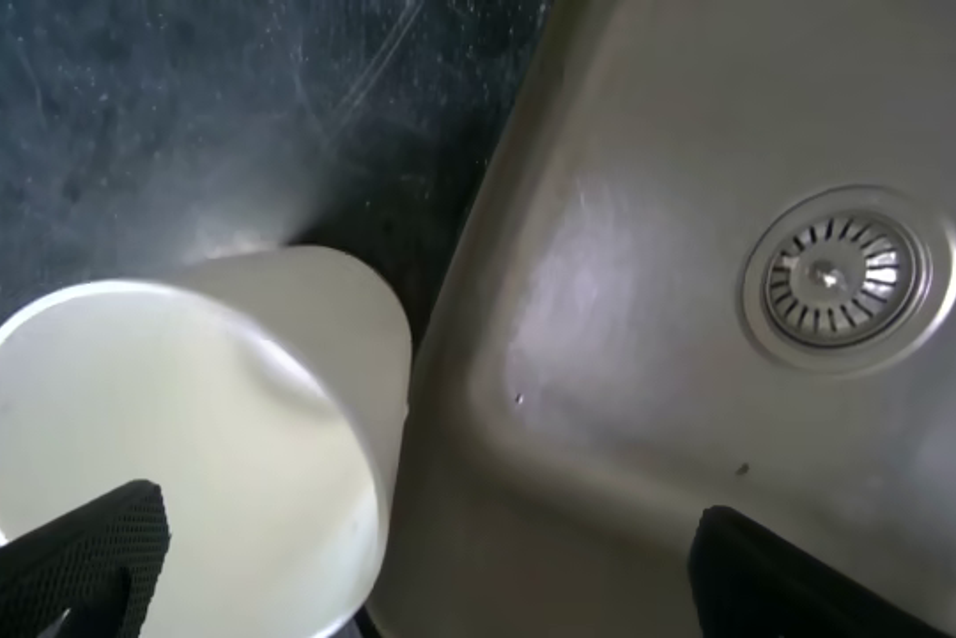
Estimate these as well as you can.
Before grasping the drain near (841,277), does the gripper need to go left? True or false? False
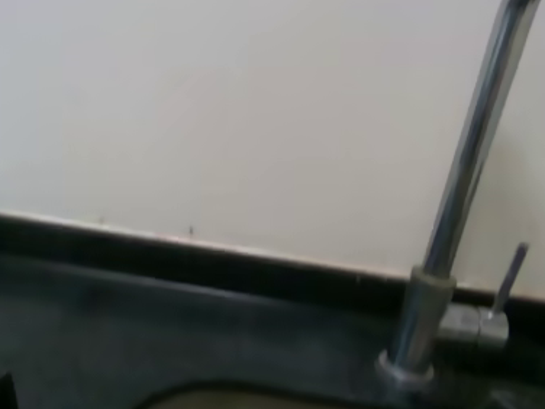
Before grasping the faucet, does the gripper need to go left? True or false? False
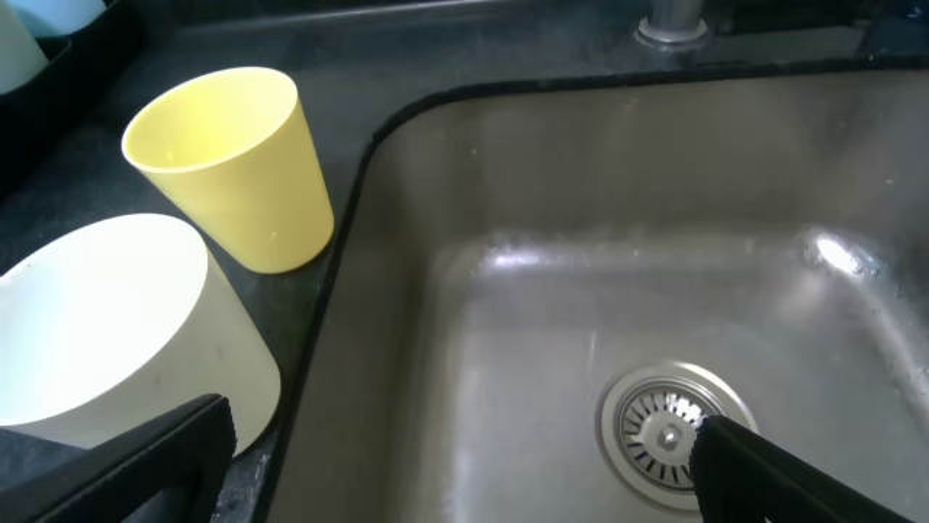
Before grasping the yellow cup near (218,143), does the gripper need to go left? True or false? True
